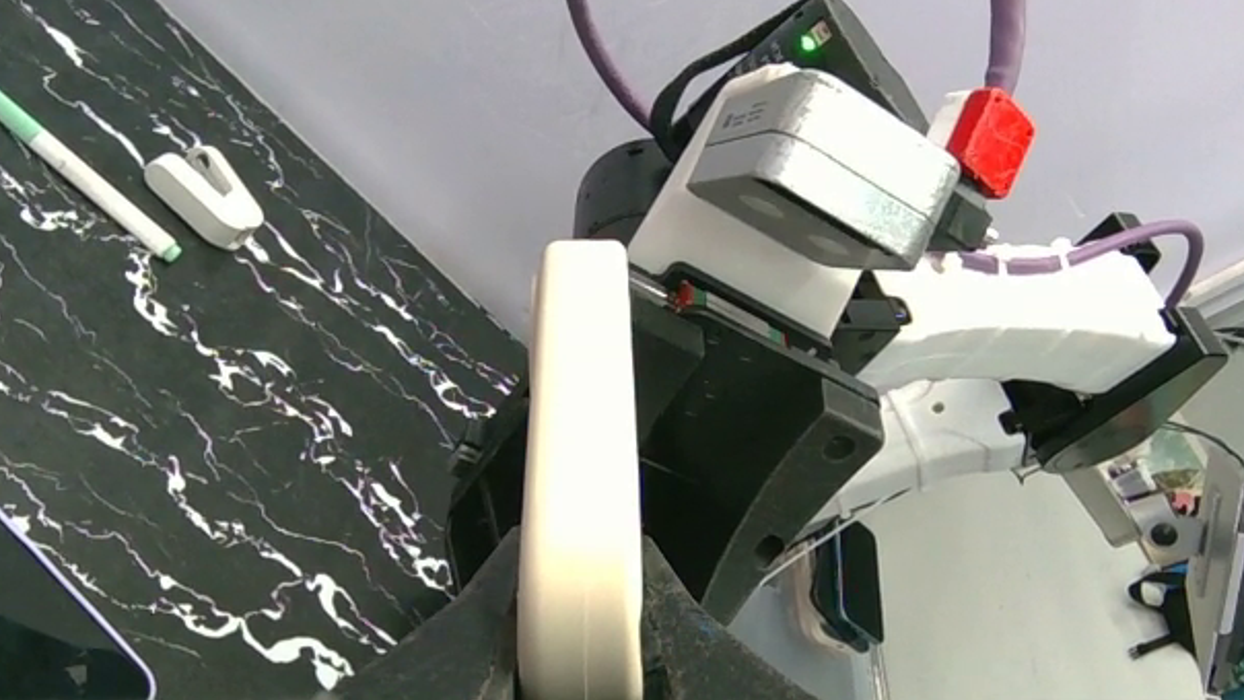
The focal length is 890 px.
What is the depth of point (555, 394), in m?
0.10
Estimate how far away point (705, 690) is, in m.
0.08
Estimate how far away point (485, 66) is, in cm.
67.8
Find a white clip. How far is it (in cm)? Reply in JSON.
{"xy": [196, 182], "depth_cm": 54.0}
